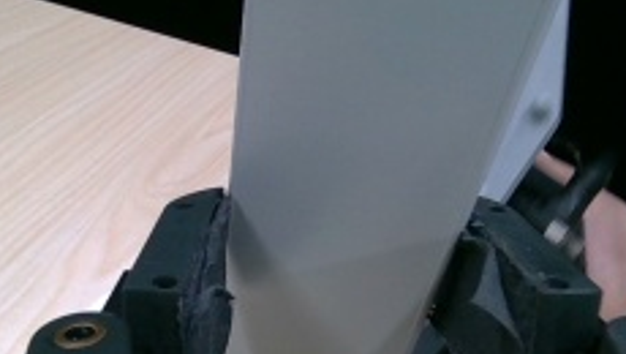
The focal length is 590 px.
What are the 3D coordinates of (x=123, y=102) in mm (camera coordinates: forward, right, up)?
(475, -153, 60)

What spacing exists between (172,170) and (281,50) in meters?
0.342

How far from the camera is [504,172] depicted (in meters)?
0.192

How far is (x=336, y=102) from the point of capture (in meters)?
0.086

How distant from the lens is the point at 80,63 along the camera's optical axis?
514 mm

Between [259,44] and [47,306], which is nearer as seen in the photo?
[259,44]

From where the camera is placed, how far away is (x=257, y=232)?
0.342ft

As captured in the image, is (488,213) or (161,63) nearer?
(488,213)

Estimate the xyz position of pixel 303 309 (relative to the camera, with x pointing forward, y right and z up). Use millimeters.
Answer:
(113, -2, -25)

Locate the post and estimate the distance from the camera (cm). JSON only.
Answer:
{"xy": [349, 156], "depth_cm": 9.0}

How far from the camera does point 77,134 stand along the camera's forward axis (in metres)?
0.430

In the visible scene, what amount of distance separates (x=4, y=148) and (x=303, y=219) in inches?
14.80

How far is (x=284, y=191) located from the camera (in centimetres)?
9.6

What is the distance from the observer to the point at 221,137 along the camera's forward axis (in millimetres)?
455

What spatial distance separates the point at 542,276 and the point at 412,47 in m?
0.035

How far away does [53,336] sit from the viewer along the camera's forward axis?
67mm

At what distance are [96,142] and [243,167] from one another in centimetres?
36.0

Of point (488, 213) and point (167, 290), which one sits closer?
point (167, 290)
